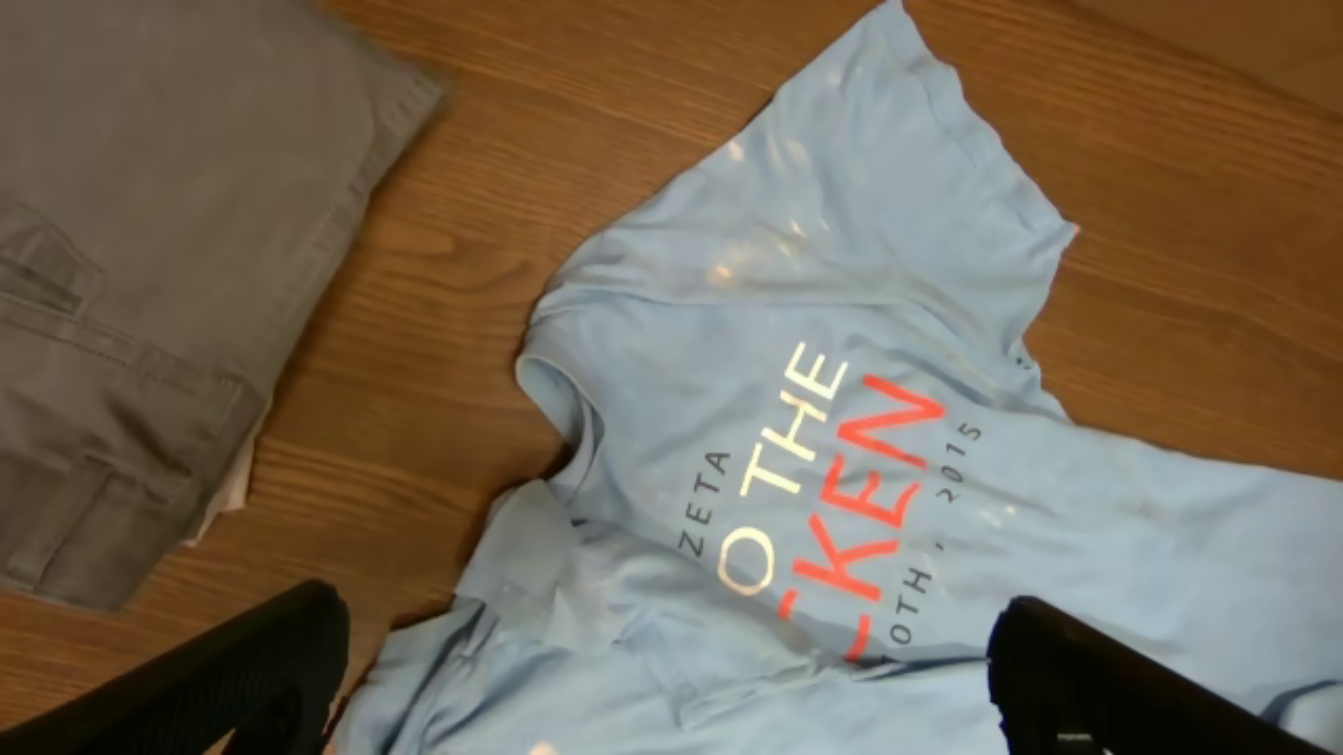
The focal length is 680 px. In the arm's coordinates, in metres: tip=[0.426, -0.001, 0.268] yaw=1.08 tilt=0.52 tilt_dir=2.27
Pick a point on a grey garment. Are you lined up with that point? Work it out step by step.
Grey garment: at (212, 118)
Where the gripper would land: (565, 454)
Error right in the image ≈ -0.142 m
Error up in the image ≈ 0.138 m
Image right, in the arm's axes = (cos(yaw), sin(yaw)) = (cos(1.08), sin(1.08)) = (0.471, 0.882)
Image up, in the arm's axes = (-sin(yaw), cos(yaw)) = (-0.882, 0.471)
Move = error right × image right + error up × image up = -0.142 × (0.471, 0.882) + 0.138 × (-0.882, 0.471) = (-0.189, -0.060) m
New position = tip + move = (0.426, -0.001) + (-0.189, -0.060) = (0.237, -0.061) m
Length of the move = √((-0.189)² + (-0.060)²) = 0.198 m
Lined up (within 0.02 m)? 0.198 ≥ 0.02, so no
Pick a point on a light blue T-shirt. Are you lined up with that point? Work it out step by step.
Light blue T-shirt: at (781, 370)
Where the gripper would land: (565, 454)
Error right in the image ≈ 0.119 m
Error up in the image ≈ 0.047 m
Image right, in the arm's axes = (cos(yaw), sin(yaw)) = (cos(1.08), sin(1.08)) = (0.471, 0.882)
Image up, in the arm's axes = (-sin(yaw), cos(yaw)) = (-0.882, 0.471)
Move = error right × image right + error up × image up = 0.119 × (0.471, 0.882) + 0.047 × (-0.882, 0.471) = (0.015, 0.127) m
New position = tip + move = (0.426, -0.001) + (0.015, 0.127) = (0.441, 0.126) m
Length of the move = √(0.015² + 0.127²) = 0.128 m
Lined up (within 0.02 m)? 0.128 ≥ 0.02, so no
